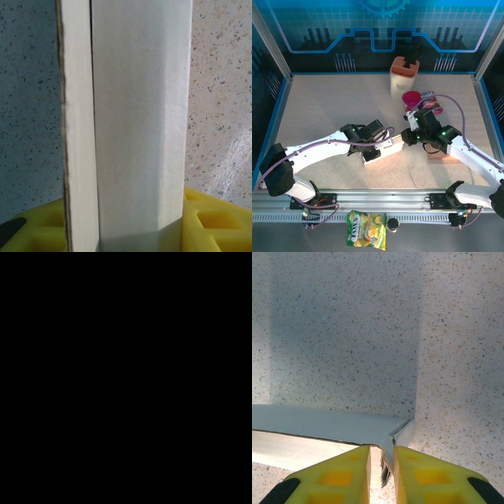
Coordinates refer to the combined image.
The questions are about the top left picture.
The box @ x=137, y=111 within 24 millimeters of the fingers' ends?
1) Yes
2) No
2
